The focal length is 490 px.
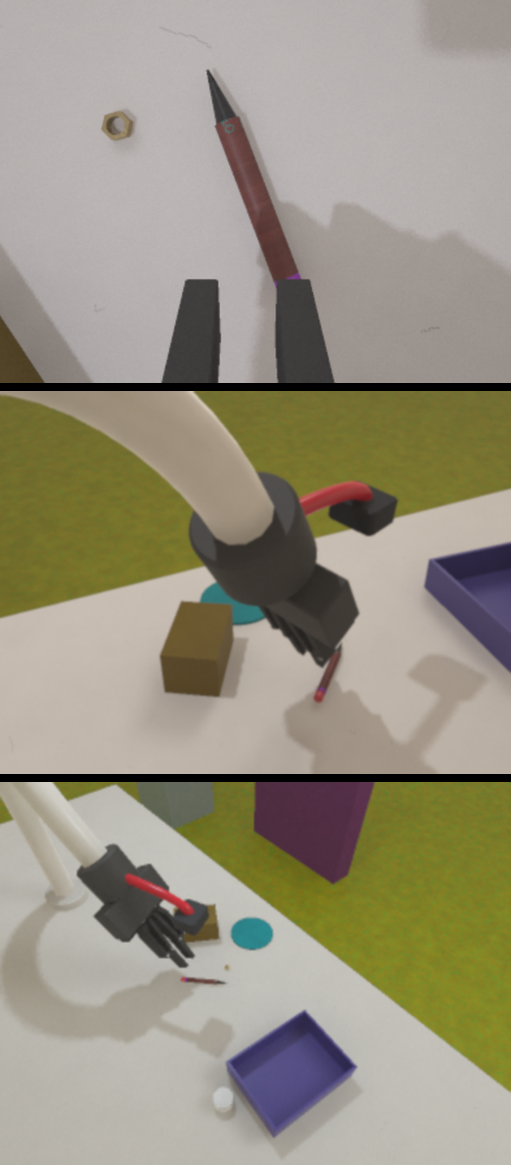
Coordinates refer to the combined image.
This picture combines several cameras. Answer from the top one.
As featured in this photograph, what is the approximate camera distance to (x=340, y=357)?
18.1cm

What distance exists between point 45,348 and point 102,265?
0.039 m

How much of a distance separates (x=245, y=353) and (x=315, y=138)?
83mm

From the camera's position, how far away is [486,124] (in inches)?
6.85

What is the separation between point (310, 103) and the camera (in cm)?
17.8

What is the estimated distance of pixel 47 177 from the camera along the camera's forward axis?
18.6 cm

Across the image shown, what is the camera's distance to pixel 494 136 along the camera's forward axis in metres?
0.174

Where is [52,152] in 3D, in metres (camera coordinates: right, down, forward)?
(-0.077, -0.015, 0.186)

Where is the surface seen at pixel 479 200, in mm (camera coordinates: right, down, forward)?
(78, 3, 175)

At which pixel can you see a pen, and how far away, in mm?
[251,187], 171 mm

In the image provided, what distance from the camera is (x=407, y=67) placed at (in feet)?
0.574

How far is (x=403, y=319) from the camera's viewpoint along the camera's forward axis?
0.178 metres

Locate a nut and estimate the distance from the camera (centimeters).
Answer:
(111,120), 18.1 centimeters

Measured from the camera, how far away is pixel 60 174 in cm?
18.6
